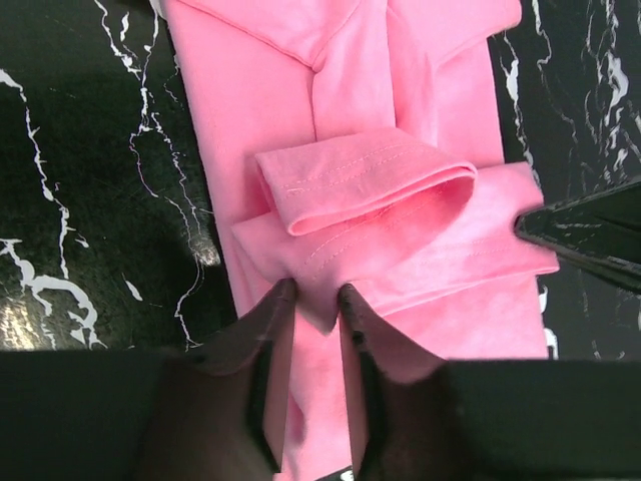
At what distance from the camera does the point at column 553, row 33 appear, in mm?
279 millimetres.
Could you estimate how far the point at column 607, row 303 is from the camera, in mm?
316 millimetres.
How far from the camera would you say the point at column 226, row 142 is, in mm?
170 millimetres.
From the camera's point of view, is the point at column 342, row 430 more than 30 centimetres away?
No.
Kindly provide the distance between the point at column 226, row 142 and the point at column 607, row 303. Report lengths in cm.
32.5 centimetres.
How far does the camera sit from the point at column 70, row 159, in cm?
15.5 centimetres.
